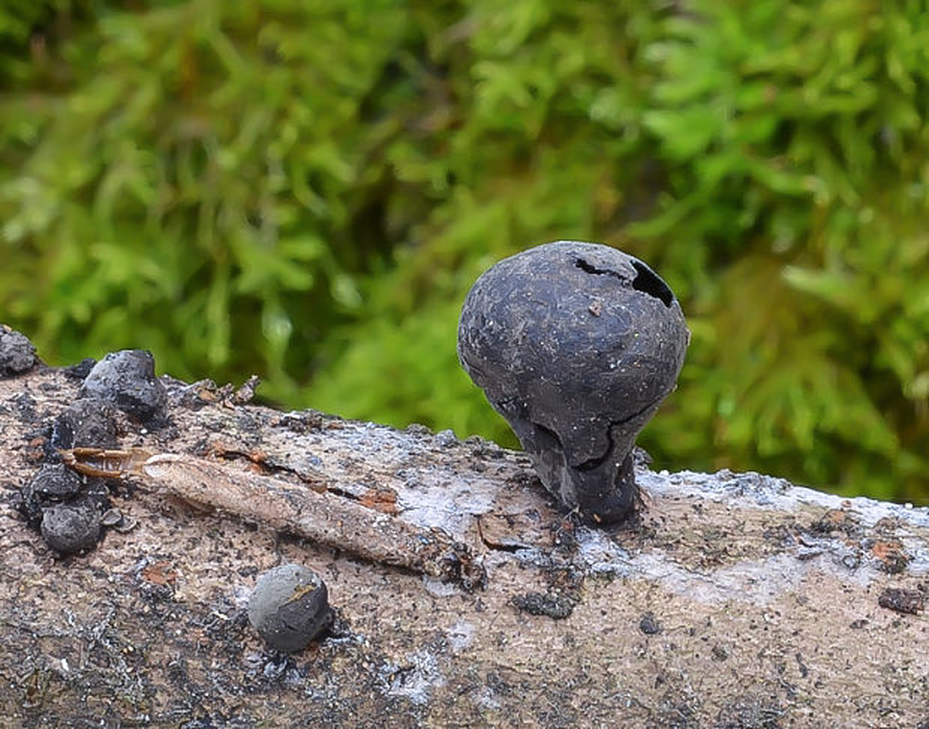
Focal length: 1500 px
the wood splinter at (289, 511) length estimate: 3.3 centimetres
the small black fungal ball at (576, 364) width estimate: 1.5 centimetres
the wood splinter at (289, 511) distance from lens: 11.3 centimetres
